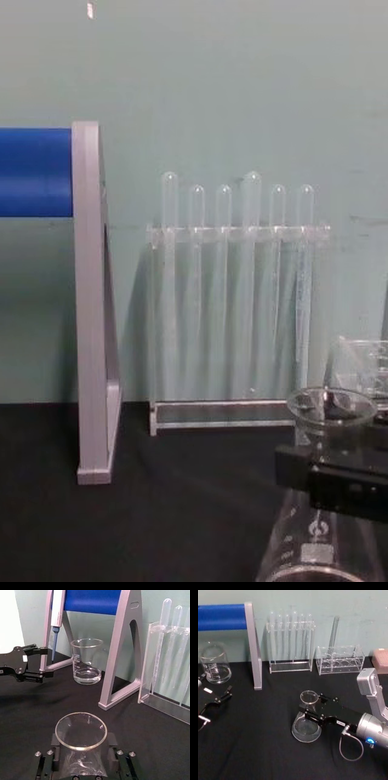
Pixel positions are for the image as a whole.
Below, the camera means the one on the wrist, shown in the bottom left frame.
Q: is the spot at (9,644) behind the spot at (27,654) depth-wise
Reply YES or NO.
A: YES
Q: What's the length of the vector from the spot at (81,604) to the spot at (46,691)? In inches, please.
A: Roughly 9.7 inches
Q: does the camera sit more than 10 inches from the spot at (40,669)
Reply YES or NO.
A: YES
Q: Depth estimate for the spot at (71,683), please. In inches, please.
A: Roughly 20.8 inches
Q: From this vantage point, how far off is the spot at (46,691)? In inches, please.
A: Roughly 19.2 inches
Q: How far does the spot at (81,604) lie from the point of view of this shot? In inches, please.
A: Roughly 17.1 inches
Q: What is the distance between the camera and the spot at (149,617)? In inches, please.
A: Roughly 17.1 inches
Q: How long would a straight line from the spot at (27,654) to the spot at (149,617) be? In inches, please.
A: Roughly 11.9 inches
